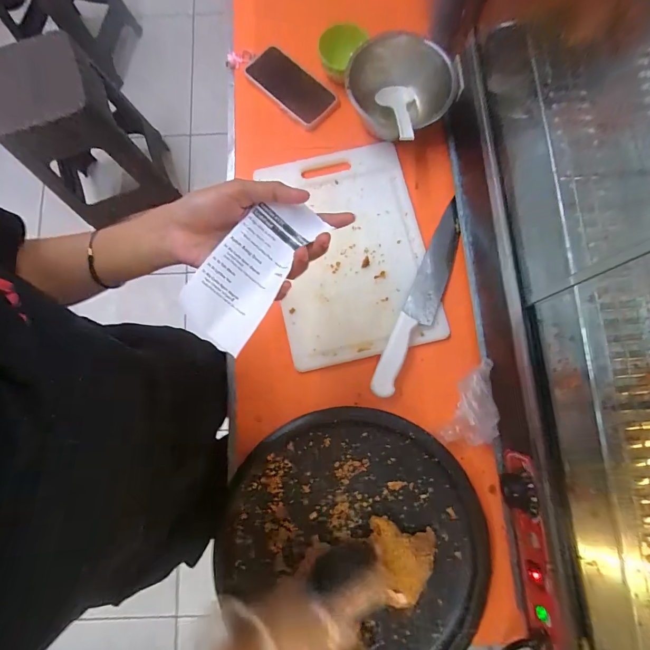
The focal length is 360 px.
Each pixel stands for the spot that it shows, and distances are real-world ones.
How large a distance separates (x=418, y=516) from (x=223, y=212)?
45.0 cm

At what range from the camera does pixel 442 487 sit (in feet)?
1.564

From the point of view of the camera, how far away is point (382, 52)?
57.8cm

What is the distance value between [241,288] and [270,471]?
281mm

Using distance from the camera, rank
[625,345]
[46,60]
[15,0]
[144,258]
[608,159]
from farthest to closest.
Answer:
1. [15,0]
2. [46,60]
3. [608,159]
4. [625,345]
5. [144,258]

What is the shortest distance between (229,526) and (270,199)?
0.410 meters

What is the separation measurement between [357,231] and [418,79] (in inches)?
10.76

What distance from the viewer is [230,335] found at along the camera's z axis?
0.305m

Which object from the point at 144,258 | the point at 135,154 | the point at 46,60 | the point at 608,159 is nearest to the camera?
the point at 144,258

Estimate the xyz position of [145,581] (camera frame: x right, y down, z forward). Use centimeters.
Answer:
(-22.0, 31.4, 43.8)

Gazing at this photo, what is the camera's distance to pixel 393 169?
594mm

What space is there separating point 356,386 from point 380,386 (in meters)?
0.055

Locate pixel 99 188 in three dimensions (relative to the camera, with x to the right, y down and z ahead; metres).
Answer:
(-0.927, -0.563, 1.467)

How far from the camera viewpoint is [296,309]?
1.832 ft

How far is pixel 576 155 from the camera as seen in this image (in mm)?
485

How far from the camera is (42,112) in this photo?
0.947 meters

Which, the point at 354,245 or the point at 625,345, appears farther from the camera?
the point at 354,245

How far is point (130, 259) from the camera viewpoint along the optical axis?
32.4cm

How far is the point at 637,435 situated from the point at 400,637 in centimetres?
37.4

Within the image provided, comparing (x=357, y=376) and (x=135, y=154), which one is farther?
(x=135, y=154)

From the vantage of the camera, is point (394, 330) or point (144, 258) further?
point (394, 330)

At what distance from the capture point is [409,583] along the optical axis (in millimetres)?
431

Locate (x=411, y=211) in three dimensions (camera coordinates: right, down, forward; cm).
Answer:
(14.4, -19.0, 59.8)
